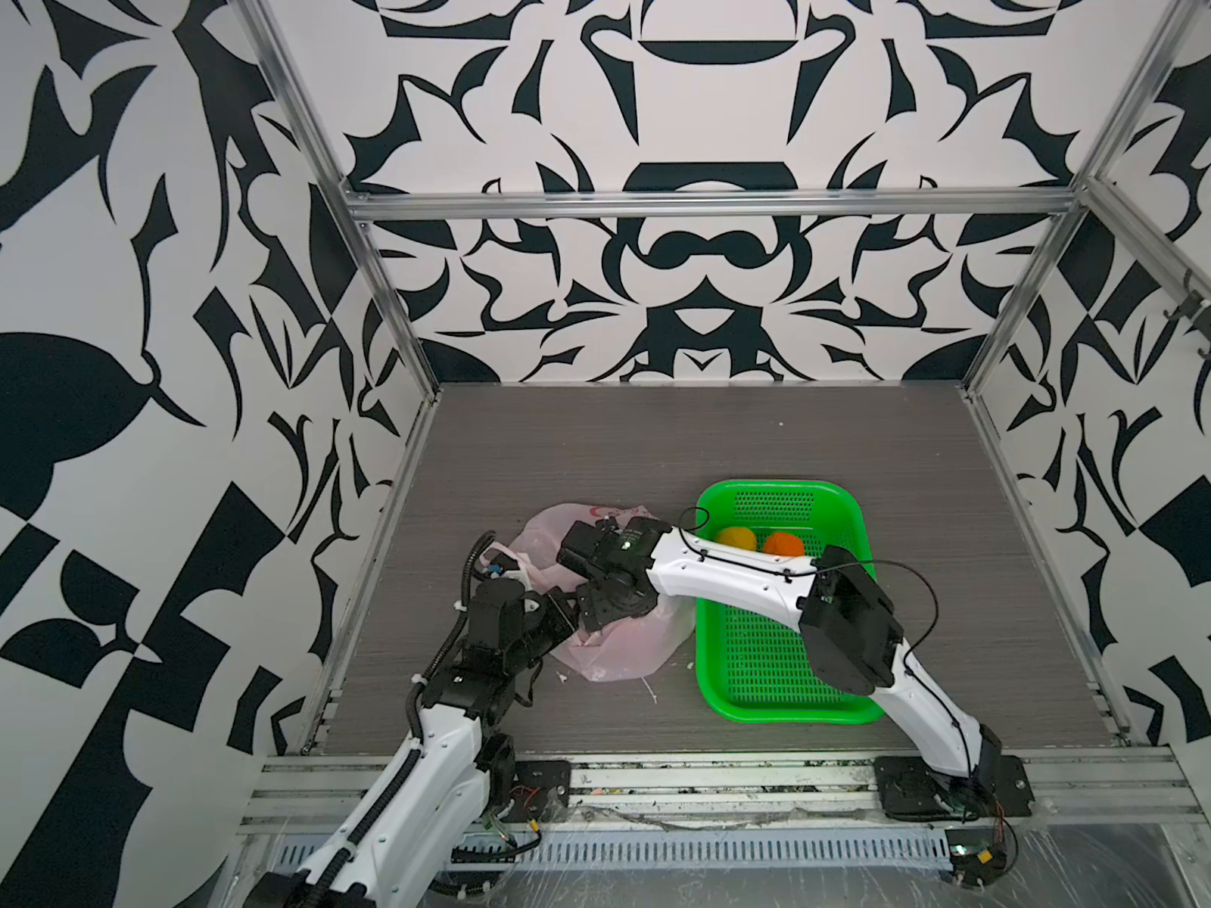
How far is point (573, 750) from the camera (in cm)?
79.2
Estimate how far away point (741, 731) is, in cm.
80.8
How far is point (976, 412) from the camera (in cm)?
126.3
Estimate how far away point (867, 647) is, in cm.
55.3
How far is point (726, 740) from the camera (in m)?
0.801
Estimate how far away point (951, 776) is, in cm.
66.3
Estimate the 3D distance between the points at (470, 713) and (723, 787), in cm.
37.6
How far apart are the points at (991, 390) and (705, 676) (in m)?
0.914
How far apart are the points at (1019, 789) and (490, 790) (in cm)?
66.9
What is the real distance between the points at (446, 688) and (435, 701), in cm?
1.9
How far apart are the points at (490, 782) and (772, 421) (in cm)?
80.2
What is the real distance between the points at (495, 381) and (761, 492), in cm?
67.0
